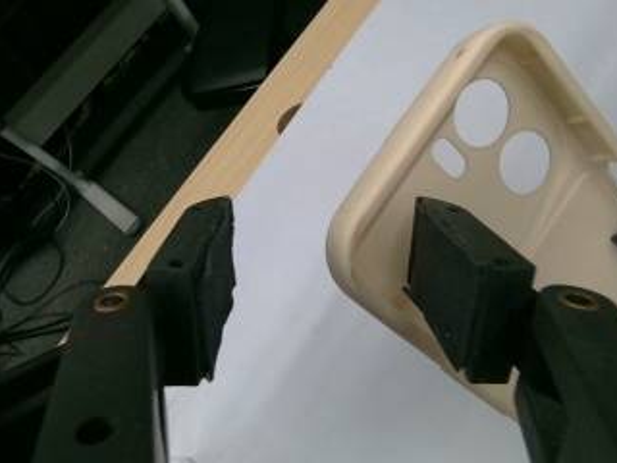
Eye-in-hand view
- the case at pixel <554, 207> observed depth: 13.0cm.
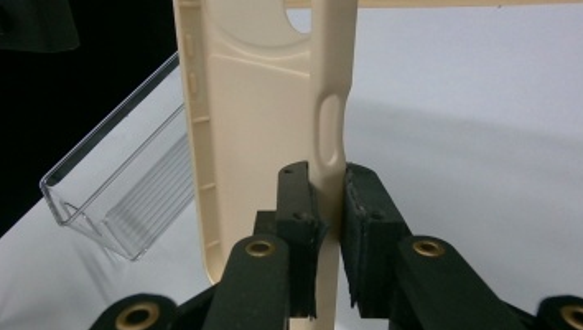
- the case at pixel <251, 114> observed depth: 11.6cm.
